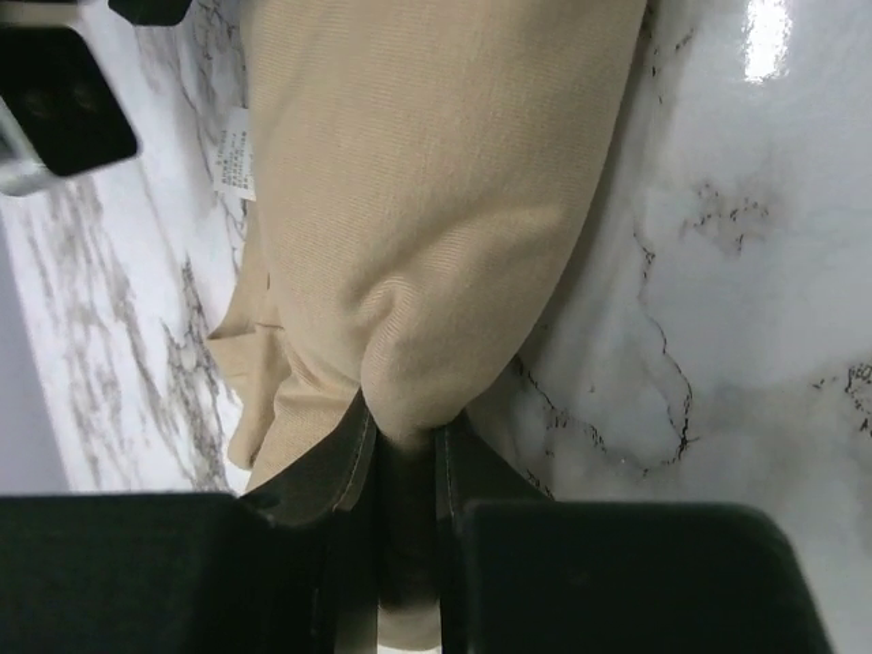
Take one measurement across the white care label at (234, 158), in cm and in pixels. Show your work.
Real span ≈ 3.3 cm
Edge pixels: (234, 108), (234, 195)
Span in pixels = 195 − 108 = 87 px
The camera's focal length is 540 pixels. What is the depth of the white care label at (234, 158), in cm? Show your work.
Distance from the camera = focal length × real span ÷ span in pixels = 540 × 3.3 ÷ 87 = 20.5 cm
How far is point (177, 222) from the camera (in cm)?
25.5
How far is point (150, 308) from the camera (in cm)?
30.0
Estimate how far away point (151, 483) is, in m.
0.372
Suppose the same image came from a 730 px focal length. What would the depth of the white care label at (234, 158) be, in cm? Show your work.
Distance from the camera = focal length × real span ÷ span in pixels = 730 × 3.3 ÷ 87 = 27.7 cm
